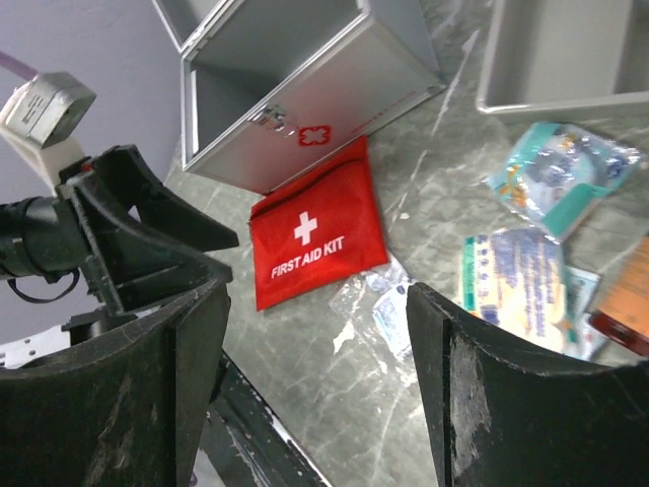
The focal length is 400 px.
**What's the distance to pixel [242, 471] from the camera position? Report lengths in centimetres. Just the number.**
45.1

**How far back from the lens is pixel [201, 28]? Report lengths in centimetres. Just the number.**
45.5

**Find the distance between pixel [398, 132] and the camera. Report lengths in centimetres. Just the number.**
38.9

**depth check: pixel [331, 329] vs pixel [327, 38], which is farther**
pixel [327, 38]

**How far from the camera would you say pixel [454, 142] is? Report lengths in centimetres. Just the number.**
34.6

**Could you check if pixel [176, 462] is closer to the camera than 17cm?**
Yes.

